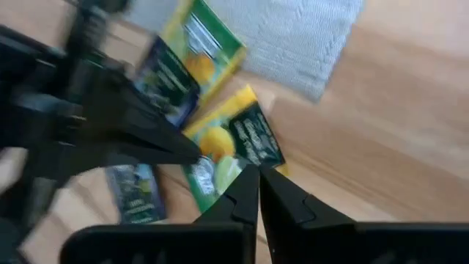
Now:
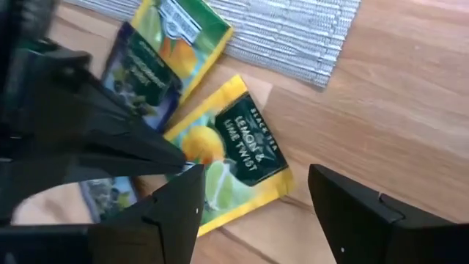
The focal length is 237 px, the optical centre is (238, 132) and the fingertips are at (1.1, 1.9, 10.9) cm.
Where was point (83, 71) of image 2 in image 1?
[125, 76]
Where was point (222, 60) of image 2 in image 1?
[236, 72]
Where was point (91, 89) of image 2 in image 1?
[128, 91]
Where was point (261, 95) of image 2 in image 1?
[266, 103]
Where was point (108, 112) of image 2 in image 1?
[142, 111]
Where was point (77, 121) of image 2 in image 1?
[117, 116]
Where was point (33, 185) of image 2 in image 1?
[80, 164]
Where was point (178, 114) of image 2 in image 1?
[196, 115]
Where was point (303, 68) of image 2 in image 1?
[301, 82]
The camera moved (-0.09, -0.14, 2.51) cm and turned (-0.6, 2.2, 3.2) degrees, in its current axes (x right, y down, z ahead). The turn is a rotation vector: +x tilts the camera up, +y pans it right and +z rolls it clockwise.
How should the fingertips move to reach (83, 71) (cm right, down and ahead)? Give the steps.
Same point in image 1: (125, 76)
Lens distortion: small
Corrected for the turn = (125, 76) rotated by (0.6, -2.2, -3.2) degrees = (110, 79)
Disparity in x = 110 - 83 = 27 px
Pixels from centre = 110 - 238 = -128 px
Depth = (focal length * move right - pixels from centre * move ahead) / disparity = (237 * (-0.09) - (-128) * 2.51) / 27 = (-21.33 - (-321.28)) / 27 = 299.95 / 27 = 11.1 cm
Right of the camera = (x - centre x) * depth / focal length = (83 - 238) * 11.1 / 237 = -7.3 cm
Down from the camera = (y - centre y) * depth / focal length = (71 - 132) * 11.1 / 237 = -2.9 cm
From the fingertips = (right, down, depth) - fingertips = (-7.3, -2.9, 11.1) - (1.1, 1.9, 10.9) = (-8.4, -4.8, 0.2) cm
Would closing now pinch that exact spot? no
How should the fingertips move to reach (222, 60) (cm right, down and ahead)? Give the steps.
Same point in image 1: (236, 72)
Lens distortion: small
Corrected for the turn = (236, 72) rotated by (0.6, -2.2, -3.2) degrees = (223, 70)
Disparity in y = 70 - 60 = 10 px
Pixels from centre = 70 - 132 = -62 px
Depth = (focal length * move down - pixels from centre * move ahead) / disparity = (237 * (-0.14) - (-62) * 2.51) / 10 = (-33.18 - (-155.62)) / 10 = 122.44 / 10 = 12.2 cm
Right of the camera = (x - centre x) * depth / focal length = (222 - 238) * 12.2 / 237 = -0.8 cm
Down from the camera = (y - centre y) * depth / focal length = (60 - 132) * 12.2 / 237 = -3.7 cm
From the fingertips = (right, down, depth) - fingertips = (-0.8, -3.7, 12.2) - (1.1, 1.9, 10.9) = (-1.9, -5.6, 1.3) cm
Would closing now pinch that exact spot? no
